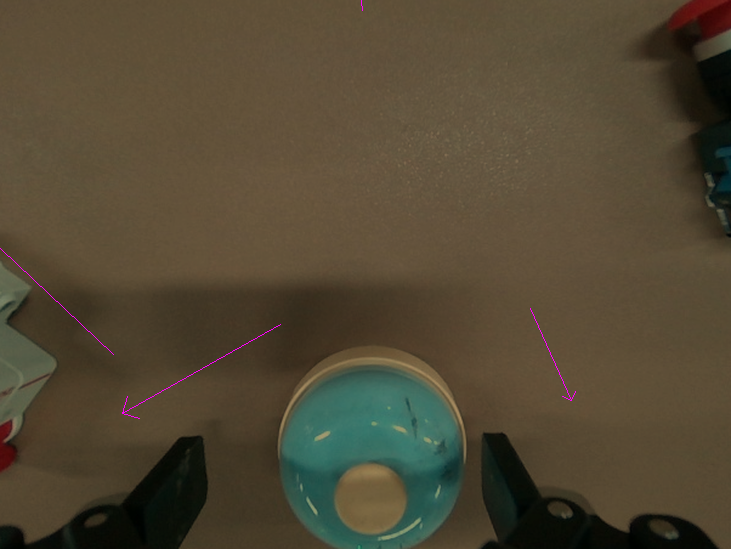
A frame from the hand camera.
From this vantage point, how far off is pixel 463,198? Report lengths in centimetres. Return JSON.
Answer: {"result_cm": 16.0}
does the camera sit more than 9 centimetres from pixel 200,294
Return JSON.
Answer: {"result": true}
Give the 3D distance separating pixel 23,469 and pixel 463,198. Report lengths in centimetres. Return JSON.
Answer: {"result_cm": 18.5}
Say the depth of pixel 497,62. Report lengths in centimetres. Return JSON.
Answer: {"result_cm": 15.5}
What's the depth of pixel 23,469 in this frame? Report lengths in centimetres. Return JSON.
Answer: {"result_cm": 17.2}
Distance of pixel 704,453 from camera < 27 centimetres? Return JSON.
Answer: {"result": true}
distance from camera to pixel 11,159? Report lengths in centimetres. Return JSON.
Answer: {"result_cm": 16.1}
